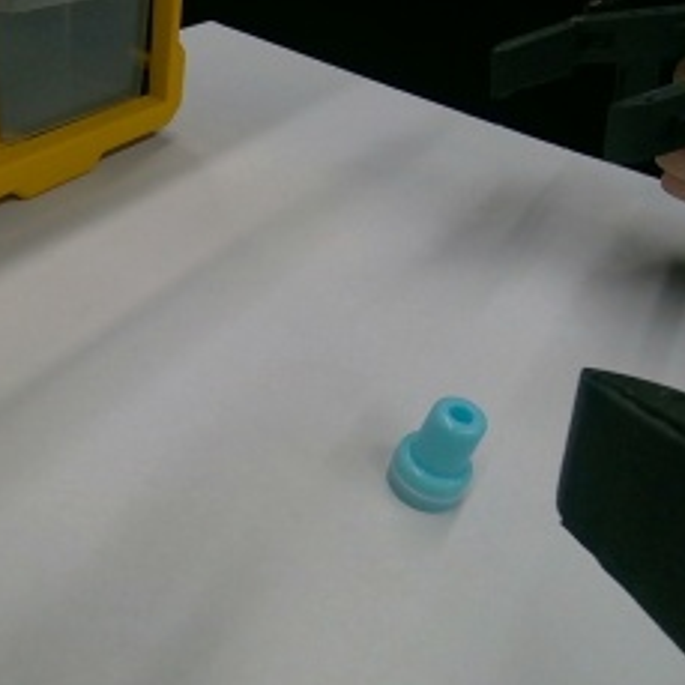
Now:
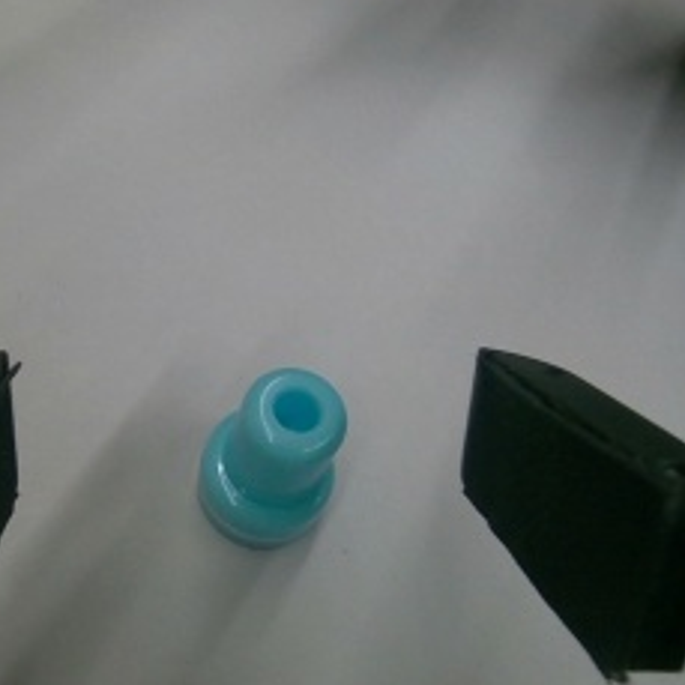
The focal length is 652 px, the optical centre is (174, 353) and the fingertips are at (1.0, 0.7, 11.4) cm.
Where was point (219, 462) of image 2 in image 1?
[409, 454]
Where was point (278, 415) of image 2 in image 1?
[452, 415]
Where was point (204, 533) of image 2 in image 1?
[395, 502]
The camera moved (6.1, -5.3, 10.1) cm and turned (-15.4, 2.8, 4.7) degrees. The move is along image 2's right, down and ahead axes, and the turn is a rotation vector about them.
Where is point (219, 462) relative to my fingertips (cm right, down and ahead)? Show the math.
Match in image 1: (409, 454)
Lens distortion: small
Without the rotation = (409, 454) rotated by (15.4, -2.8, -4.7) degrees = (373, 260)
Shift in y = 260 - 462 = -202 px
Pixels from centre = 260 - 353 = -93 px
Depth = (focal length · move down - pixels from centre · move ahead) / shift = (652 · (-5.3) - (-93) · 10.1) / (-202) = (-3455.6 - (-939.3)) / (-202) = -2516.3 / (-202) = 12.5 cm
Right of the camera = (x - centre x) · depth / focal length = (219 - 174) · 12.5 / 652 = 0.9 cm
Down from the camera = (y - centre y) · depth / focal length = (462 - 353) · 12.5 / 652 = 2.1 cm
From the fingertips = (right, down, depth) - fingertips = (0.9, 2.1, 12.5) - (1.0, 0.7, 11.4) = (-0.1, 1.4, 1.1) cm
Between the fingers? maybe
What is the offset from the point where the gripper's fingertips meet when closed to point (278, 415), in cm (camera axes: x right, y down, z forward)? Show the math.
Match in image 1: (452, 415)
Lens distortion: small
Without the rotation = (452, 415) rotated by (15.4, -2.8, -4.7) degrees = (416, 217)
Shift in y = 217 - 415 = -198 px
Pixels from centre = 217 - 353 = -136 px
Depth = (focal length · move down - pixels from centre · move ahead) / shift = (652 · (-5.3) - (-136) · 10.1) / (-198) = (-3455.6 - (-1373.6)) / (-198) = -2082 / (-198) = 10.5 cm
Right of the camera = (x - centre x) · depth / focal length = (278 - 174) · 10.5 / 652 = 1.7 cm
Down from the camera = (y - centre y) · depth / focal length = (415 - 353) · 10.5 / 652 = 1.0 cm
From the fingertips = (right, down, depth) - fingertips = (1.7, 1.0, 10.5) - (1.0, 0.7, 11.4) = (0.7, 0.3, -0.9) cm
Between the fingers? yes
